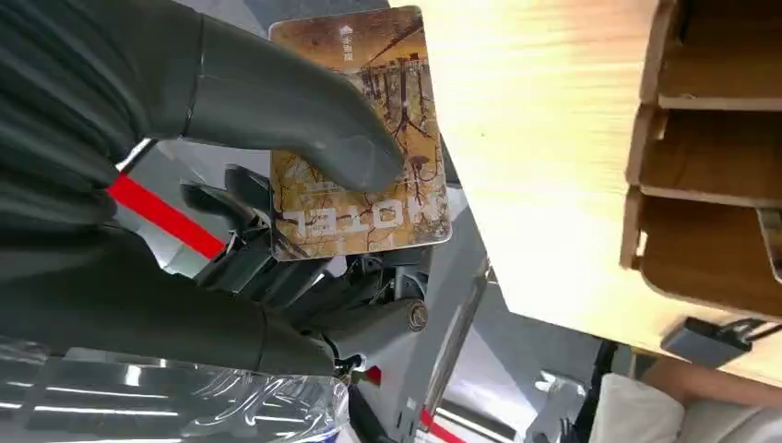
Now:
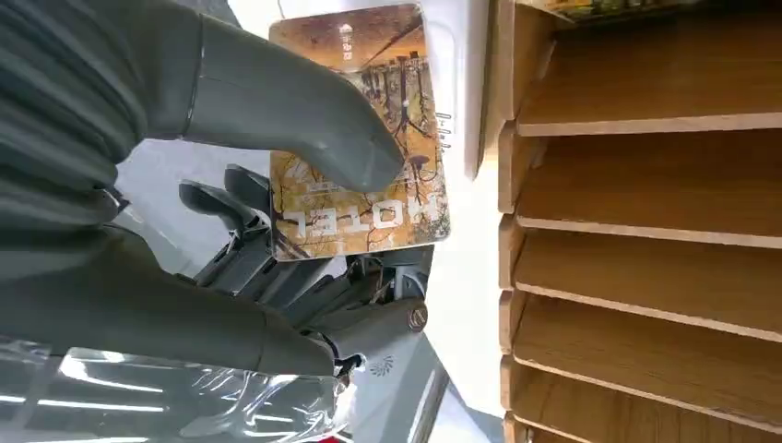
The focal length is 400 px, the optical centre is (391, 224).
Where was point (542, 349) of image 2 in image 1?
[697, 88]
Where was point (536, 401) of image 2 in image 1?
[669, 172]
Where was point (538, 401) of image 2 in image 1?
[671, 172]
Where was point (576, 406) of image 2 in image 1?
[723, 171]
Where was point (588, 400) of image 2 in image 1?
[739, 164]
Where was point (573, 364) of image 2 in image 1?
[743, 93]
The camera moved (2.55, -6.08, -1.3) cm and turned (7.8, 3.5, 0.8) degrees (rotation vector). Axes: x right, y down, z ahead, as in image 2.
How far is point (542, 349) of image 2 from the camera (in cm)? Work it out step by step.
In image 1: (697, 88)
Lens distortion: small
Corrected for the turn = (697, 88) rotated by (-7.8, -3.5, -0.8) degrees = (649, 147)
Shift in y = 147 - 349 = -202 px
Pixels from centre = 147 - 224 = -77 px
Depth = (focal length · move down - pixels from centre · move ahead) / shift = (400 · (-6.08) - (-77) · (-1.3)) / (-202) = (-2432 - 100.1) / (-202) = -2532.1 / (-202) = 12.5 cm
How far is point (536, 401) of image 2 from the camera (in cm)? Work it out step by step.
In image 1: (669, 172)
Lens distortion: small
Corrected for the turn = (669, 172) rotated by (-7.8, -3.5, -0.8) degrees = (632, 224)
Shift in y = 224 - 401 = -177 px
Pixels from centre = 224 - 224 = 0 px
Depth = (focal length · move down - pixels from centre · move ahead) / shift = (400 · (-6.08) - 0 · (-1.3)) / (-177) = (-2432 - 0) / (-177) = -2432 / (-177) = 13.7 cm
